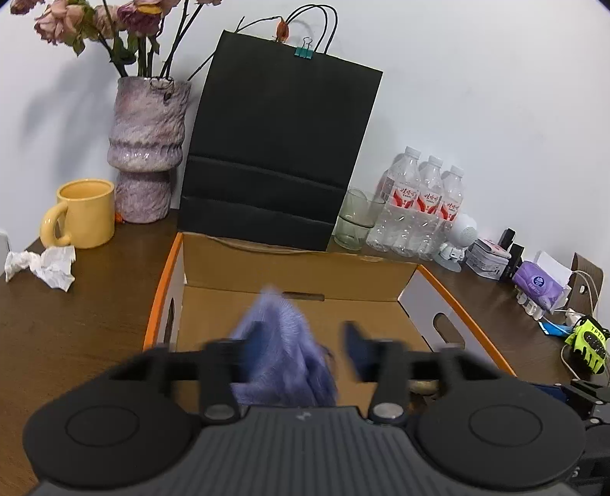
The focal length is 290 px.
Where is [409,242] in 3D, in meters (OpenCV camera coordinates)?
(0.233, -0.013, 0.615)

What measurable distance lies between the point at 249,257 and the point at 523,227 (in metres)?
0.842

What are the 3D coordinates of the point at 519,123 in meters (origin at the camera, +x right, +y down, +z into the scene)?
(0.563, -0.333, 0.548)

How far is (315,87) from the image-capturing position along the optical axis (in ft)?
1.258

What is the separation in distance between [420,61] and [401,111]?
0.123 m

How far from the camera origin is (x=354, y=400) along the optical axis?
0.822 feet

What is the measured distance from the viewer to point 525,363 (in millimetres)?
360

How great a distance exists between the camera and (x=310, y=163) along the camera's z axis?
1.418ft

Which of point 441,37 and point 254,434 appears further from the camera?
point 441,37

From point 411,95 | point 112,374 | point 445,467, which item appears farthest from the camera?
point 411,95

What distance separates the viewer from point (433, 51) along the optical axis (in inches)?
17.97

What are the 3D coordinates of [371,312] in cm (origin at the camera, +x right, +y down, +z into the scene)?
(9.3, 9.0, 38.9)

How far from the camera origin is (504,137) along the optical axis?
0.565 meters

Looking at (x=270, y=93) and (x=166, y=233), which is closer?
(x=270, y=93)

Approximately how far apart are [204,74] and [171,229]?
0.281 meters

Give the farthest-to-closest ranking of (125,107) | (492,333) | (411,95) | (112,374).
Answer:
(411,95), (492,333), (125,107), (112,374)

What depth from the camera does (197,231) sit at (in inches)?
17.52

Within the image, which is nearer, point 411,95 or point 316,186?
point 316,186

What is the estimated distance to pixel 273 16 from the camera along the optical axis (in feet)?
1.296

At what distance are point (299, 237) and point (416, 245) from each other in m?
0.296

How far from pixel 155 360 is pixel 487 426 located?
0.311ft

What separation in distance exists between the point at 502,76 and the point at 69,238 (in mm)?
929

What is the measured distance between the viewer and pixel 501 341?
407 millimetres
